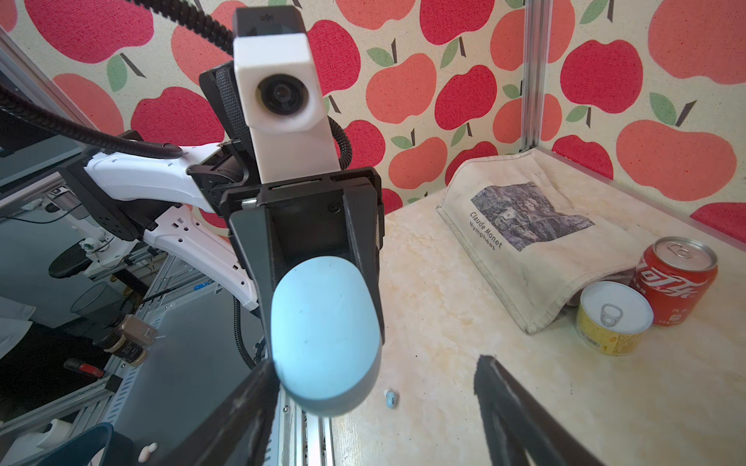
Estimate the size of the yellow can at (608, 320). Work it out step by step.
Physical size ≈ 9.3 cm
Endpoints: (593, 348), (628, 287)
Size in pixels = √((628 - 593)² + (348 - 287)²) = 70 px
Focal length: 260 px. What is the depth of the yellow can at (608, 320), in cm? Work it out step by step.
Depth = focal length × physical size / size in pixels = 260 × 9.3 / 70 = 34.5 cm
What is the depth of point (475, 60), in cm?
66.6
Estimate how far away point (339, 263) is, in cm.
11.0
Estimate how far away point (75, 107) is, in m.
0.53
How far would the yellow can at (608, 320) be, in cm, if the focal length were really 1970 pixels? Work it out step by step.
Depth = focal length × physical size / size in pixels = 1970 × 9.3 / 70 = 261.7 cm
